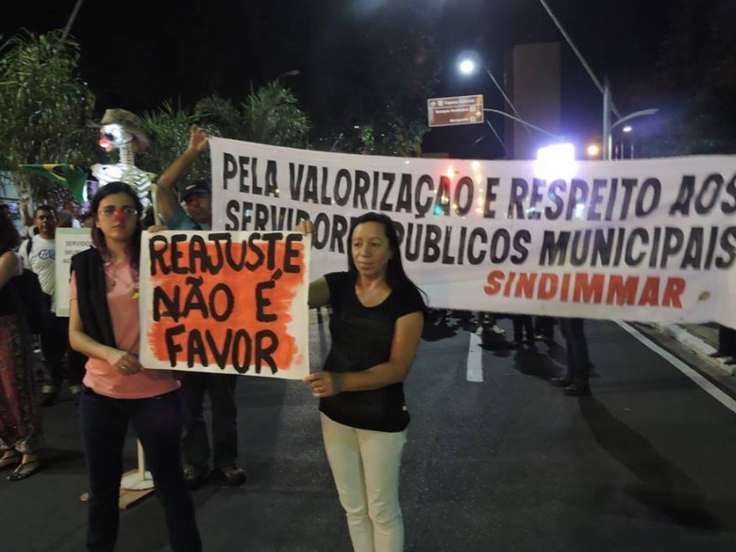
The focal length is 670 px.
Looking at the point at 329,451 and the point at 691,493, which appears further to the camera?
the point at 691,493

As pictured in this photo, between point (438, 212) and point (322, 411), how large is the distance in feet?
5.89

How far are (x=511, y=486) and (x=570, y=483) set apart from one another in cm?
40

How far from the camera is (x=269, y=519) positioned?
3.96 metres

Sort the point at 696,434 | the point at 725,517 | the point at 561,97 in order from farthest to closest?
1. the point at 561,97
2. the point at 696,434
3. the point at 725,517

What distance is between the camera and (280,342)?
297 centimetres

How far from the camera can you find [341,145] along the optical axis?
25563 millimetres

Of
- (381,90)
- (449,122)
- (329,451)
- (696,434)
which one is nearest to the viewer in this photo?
(329,451)

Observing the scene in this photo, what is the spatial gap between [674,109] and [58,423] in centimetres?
2538

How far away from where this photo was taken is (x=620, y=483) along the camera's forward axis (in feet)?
14.6

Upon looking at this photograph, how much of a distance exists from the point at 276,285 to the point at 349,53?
20351mm

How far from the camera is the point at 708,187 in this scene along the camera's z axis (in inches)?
152

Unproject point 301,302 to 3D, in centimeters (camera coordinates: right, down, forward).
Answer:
(-29, 12, 293)

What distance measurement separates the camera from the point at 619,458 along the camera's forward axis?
4899 mm

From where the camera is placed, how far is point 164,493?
10.1 feet

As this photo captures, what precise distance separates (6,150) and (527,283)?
689cm

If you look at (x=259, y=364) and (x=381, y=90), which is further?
(x=381, y=90)

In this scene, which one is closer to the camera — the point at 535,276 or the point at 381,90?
the point at 535,276

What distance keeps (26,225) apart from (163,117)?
7279 millimetres

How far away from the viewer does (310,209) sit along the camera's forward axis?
4339 mm

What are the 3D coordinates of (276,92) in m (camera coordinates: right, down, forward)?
(-2.41, -4.85, 17.72)

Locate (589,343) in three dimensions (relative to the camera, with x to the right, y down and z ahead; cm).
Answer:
(303, 93, 919)

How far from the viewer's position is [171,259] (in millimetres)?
3130
